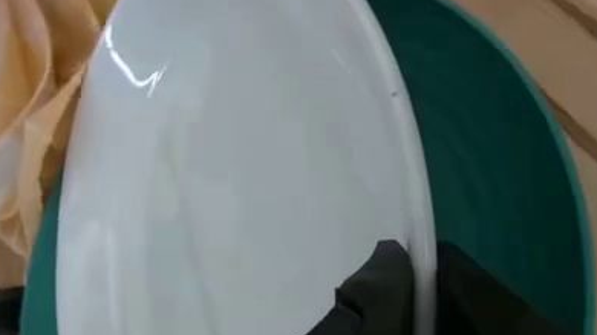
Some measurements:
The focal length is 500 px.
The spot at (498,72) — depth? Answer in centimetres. 17.3
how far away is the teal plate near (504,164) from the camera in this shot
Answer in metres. 0.172
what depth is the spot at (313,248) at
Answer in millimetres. 144
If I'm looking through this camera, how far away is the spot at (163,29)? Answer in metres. 0.194
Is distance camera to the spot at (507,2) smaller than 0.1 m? No.
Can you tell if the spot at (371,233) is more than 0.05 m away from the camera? Yes.
